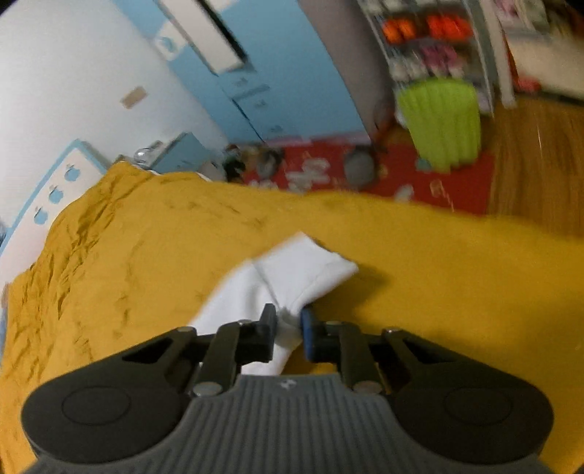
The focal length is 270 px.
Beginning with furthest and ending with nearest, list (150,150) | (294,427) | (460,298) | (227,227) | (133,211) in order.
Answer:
(150,150), (133,211), (227,227), (460,298), (294,427)

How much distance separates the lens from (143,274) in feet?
1.39

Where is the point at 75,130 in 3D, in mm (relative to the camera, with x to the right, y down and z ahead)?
(-1346, -732, 1198)

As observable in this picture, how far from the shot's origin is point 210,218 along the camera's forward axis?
0.42m

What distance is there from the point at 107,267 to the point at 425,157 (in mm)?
1211

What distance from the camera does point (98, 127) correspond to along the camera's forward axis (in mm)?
1297

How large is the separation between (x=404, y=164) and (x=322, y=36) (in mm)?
660

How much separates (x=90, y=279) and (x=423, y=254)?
2.498 ft

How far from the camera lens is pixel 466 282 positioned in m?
0.18

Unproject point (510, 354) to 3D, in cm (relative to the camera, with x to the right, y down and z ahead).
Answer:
(15.4, 7.5, 13.1)

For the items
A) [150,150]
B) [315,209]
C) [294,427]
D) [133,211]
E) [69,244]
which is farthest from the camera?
[150,150]

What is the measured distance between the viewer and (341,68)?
0.93 m

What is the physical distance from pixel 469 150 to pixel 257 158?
125.7 cm

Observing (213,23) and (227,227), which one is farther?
(213,23)

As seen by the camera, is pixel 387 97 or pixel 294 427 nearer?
pixel 294 427

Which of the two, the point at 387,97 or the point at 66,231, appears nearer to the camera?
the point at 66,231

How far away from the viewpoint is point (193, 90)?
1.54 m

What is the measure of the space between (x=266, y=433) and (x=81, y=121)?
1.94 metres

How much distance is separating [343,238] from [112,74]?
189.6cm

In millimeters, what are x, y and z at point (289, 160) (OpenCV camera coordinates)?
(-2, -510, 1559)

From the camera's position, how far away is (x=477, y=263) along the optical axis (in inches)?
7.37

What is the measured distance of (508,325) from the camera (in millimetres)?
144

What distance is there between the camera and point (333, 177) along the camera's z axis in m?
1.27
